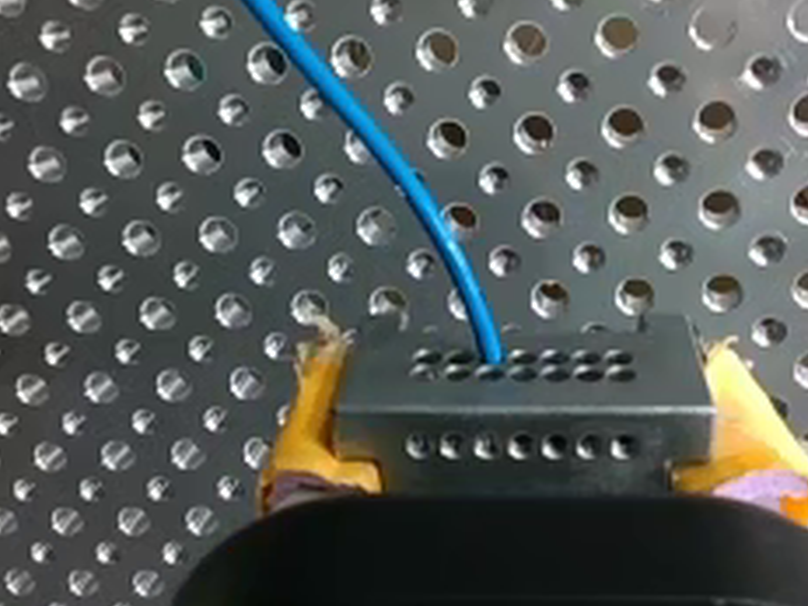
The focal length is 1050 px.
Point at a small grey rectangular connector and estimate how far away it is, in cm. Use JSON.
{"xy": [575, 418], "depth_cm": 11.8}
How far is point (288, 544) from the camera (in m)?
0.087
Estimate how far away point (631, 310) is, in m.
0.249
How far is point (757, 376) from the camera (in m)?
0.248
